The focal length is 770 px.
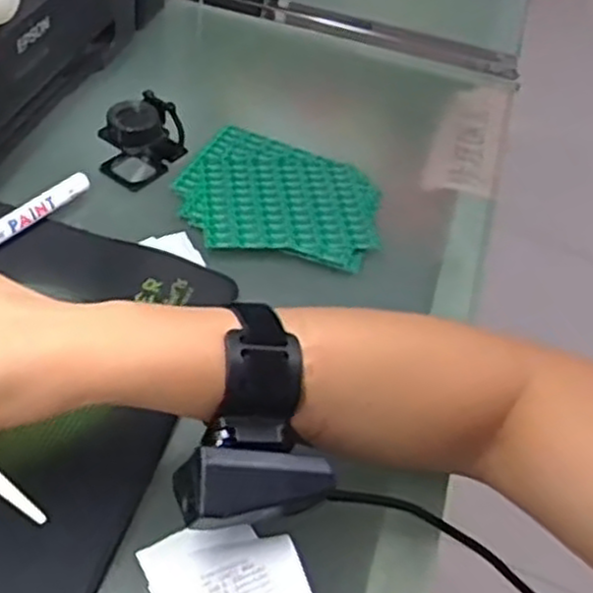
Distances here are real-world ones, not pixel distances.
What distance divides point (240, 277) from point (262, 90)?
340 millimetres

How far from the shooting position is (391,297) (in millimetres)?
550

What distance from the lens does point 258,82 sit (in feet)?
2.602

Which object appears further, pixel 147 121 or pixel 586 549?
pixel 147 121

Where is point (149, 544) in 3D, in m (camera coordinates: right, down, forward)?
(-0.072, 0.120, 0.382)

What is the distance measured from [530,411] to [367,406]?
0.241ft

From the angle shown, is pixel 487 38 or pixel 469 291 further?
pixel 487 38

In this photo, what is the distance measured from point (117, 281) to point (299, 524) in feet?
0.644

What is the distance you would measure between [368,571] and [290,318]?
0.440 feet

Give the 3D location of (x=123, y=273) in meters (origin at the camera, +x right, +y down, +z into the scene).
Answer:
(-0.115, -0.015, 0.501)

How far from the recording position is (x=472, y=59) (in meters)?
0.796

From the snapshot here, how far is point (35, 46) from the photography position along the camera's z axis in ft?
1.723

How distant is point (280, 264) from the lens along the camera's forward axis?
53.5cm

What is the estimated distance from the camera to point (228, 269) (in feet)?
1.718

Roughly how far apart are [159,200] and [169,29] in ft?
0.934

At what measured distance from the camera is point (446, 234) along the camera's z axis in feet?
1.960

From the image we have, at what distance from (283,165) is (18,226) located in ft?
0.703

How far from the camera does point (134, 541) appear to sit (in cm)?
38.7

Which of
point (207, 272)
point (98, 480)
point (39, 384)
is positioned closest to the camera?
point (39, 384)

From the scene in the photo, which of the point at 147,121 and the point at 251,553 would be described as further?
the point at 147,121

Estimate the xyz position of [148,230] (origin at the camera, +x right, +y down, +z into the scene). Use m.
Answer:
(-0.105, -0.047, 0.536)

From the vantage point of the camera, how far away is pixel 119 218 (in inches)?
21.29

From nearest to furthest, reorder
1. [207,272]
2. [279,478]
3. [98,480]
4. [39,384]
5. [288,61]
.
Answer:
[39,384], [279,478], [98,480], [207,272], [288,61]
